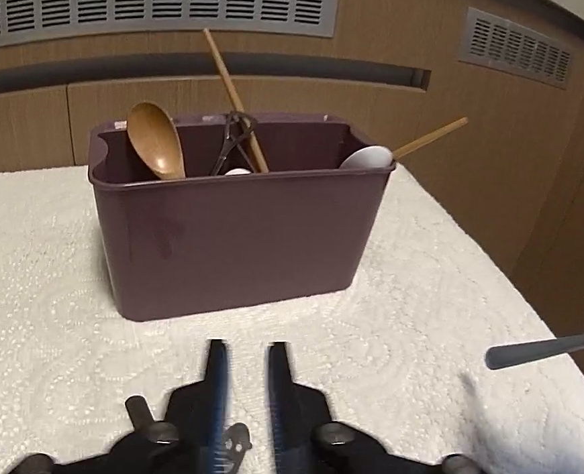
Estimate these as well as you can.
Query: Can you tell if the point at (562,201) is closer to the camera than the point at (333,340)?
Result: No
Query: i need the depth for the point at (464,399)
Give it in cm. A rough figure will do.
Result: 24 cm
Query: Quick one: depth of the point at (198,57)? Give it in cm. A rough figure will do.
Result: 40 cm
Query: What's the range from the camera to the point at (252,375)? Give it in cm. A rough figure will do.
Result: 24 cm
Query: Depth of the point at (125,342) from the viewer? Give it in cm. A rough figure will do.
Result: 24 cm
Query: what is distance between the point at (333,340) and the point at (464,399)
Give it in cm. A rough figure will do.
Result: 10 cm
